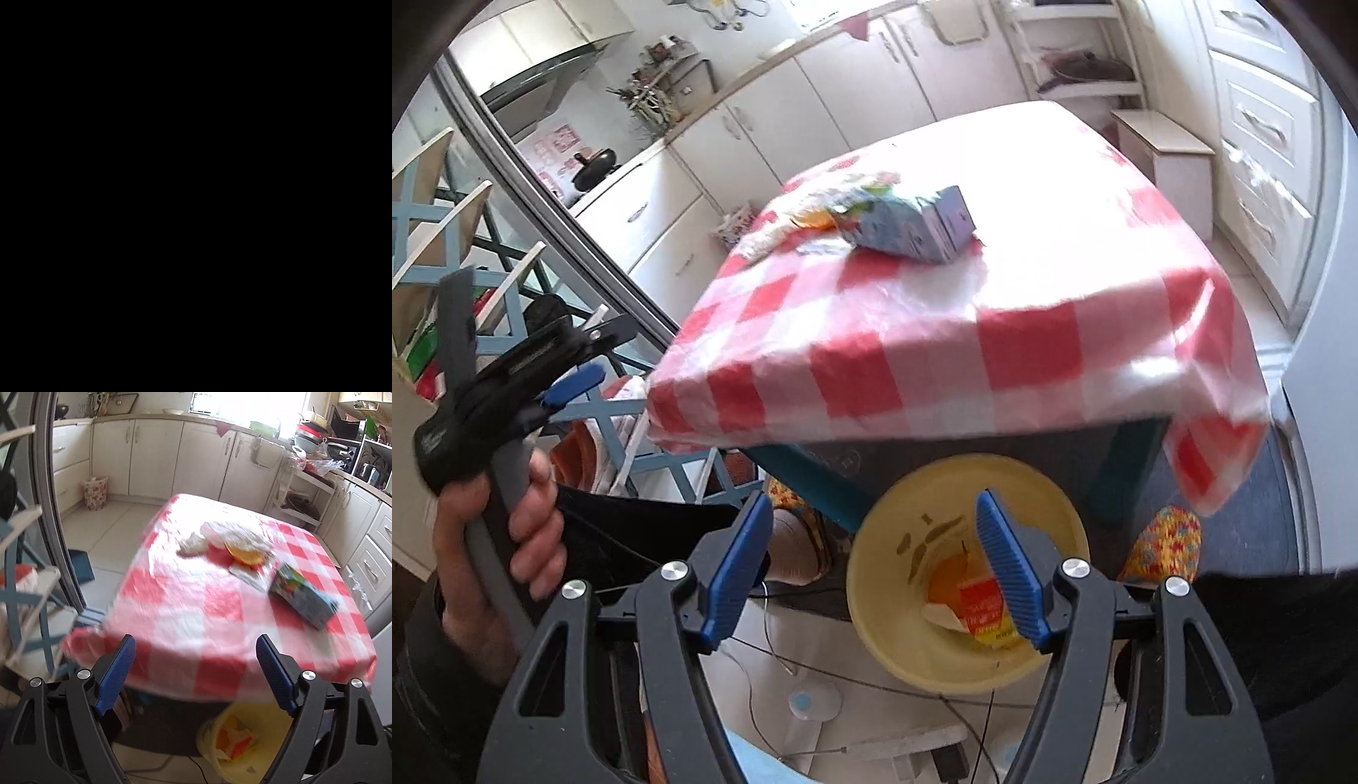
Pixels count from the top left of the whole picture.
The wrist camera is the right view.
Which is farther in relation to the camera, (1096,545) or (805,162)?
(805,162)

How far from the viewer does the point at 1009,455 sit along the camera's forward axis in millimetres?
575

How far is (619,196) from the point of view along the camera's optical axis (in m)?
1.02

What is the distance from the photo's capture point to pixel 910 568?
40.8 centimetres

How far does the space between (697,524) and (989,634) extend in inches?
15.41

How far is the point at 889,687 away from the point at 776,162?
1.76 m

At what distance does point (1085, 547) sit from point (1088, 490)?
0.866 feet

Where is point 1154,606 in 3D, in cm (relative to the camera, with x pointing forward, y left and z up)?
(5.9, -6.7, -4.8)

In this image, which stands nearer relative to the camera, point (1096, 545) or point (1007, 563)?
point (1007, 563)

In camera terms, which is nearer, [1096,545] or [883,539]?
[883,539]

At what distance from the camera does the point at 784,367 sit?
251 millimetres

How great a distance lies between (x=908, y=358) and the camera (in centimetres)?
21.1

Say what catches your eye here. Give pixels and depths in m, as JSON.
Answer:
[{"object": "blue drink carton", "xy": [918, 227], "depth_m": 0.224}, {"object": "yellow bin", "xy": [905, 603], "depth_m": 0.383}, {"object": "red-checked table", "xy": [936, 356], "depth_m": 0.205}, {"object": "red-yellow package", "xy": [988, 613], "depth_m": 0.359}]

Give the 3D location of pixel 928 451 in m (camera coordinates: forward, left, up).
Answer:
(0.649, -0.096, -0.085)

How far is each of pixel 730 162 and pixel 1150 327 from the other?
68.05 inches

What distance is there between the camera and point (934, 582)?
42.1 cm

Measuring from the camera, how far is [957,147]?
370 millimetres

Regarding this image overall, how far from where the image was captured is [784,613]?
0.59 metres
